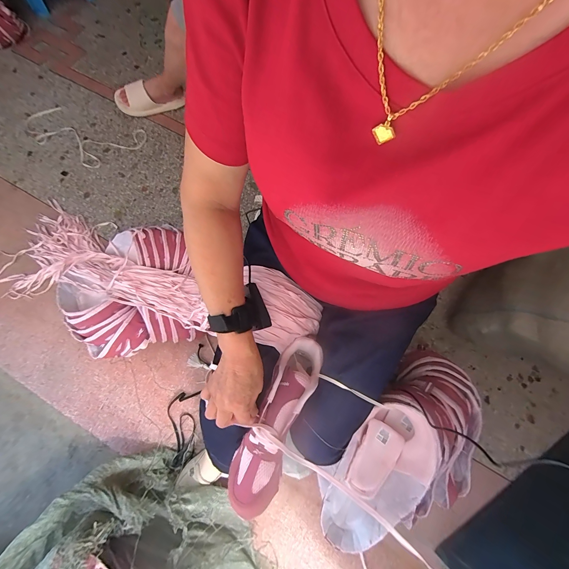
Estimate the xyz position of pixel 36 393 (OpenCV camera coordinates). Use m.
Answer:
(-0.800, 0.351, 0.873)

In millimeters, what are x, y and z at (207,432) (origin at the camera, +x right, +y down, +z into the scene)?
(-166, 318, 584)

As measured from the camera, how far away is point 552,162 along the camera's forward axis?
153mm

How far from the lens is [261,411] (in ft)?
1.366

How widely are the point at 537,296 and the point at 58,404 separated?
4.597 feet

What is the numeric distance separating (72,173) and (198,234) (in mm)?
1175

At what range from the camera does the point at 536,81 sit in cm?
14.2

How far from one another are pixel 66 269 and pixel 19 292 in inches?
9.12

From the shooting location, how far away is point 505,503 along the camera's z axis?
69.3 cm

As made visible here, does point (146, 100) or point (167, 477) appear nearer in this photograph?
point (167, 477)

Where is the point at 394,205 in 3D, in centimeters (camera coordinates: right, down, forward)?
(7.9, -5.7, 20.0)

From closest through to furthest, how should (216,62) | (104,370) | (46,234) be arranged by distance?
(216,62)
(104,370)
(46,234)

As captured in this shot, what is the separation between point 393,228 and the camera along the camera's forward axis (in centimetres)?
21.3

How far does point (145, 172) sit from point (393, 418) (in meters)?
1.205

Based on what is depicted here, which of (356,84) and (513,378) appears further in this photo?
(513,378)

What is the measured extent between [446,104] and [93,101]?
5.550ft

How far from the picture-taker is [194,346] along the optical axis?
860 mm

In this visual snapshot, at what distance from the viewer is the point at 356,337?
44.5 cm

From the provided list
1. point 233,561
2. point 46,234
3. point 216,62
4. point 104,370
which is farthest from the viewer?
point 46,234

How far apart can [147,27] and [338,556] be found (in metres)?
2.582

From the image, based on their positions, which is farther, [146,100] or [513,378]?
[146,100]

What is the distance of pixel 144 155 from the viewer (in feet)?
3.793

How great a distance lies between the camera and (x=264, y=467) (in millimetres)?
393
